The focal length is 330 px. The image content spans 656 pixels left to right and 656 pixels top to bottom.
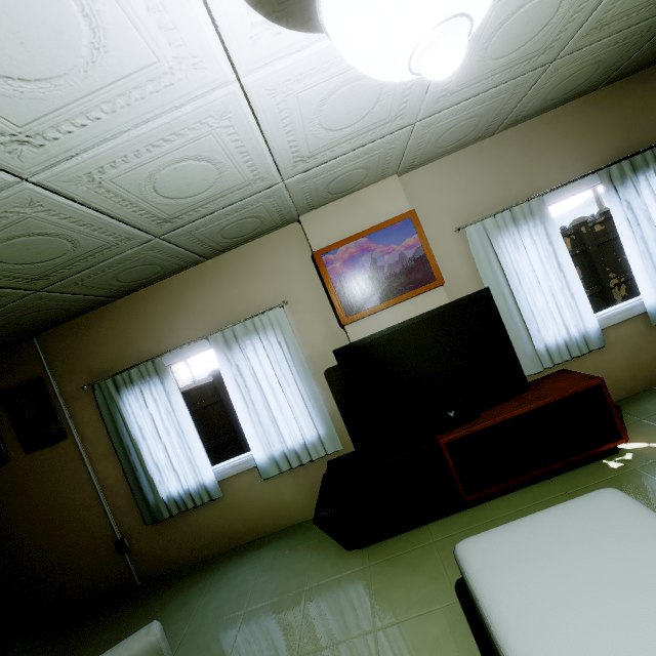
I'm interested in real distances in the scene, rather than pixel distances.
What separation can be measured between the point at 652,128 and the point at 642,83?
0.43m

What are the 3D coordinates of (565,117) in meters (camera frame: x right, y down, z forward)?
(2.24, -1.99, 3.10)

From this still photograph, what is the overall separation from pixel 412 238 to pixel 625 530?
2.40 m

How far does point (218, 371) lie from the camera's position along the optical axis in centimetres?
812

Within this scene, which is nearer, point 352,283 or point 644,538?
point 644,538

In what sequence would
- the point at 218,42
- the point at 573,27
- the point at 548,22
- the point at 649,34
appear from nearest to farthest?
the point at 218,42
the point at 548,22
the point at 573,27
the point at 649,34

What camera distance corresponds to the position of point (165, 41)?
1.07m

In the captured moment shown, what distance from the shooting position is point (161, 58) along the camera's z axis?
1.12m

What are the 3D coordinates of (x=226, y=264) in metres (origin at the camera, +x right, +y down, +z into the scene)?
(-1.02, -0.63, 3.29)

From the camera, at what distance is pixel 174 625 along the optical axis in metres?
2.61

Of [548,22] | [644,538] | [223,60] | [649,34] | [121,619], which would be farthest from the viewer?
[121,619]

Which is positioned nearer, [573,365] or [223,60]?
[223,60]

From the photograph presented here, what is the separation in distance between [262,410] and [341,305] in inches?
51.4

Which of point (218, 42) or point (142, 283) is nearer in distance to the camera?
point (218, 42)

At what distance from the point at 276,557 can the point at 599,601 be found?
2.48 m

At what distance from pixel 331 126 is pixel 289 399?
2.33 meters

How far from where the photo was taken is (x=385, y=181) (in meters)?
3.09

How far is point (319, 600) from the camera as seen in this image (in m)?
2.28

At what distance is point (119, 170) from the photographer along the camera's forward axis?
1.56 metres

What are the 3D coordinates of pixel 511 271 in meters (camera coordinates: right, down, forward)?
(1.74, -0.54, 3.10)

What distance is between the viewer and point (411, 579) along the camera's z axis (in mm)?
2137

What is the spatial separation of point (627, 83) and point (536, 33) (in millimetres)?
2130

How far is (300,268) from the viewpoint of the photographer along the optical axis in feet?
10.7
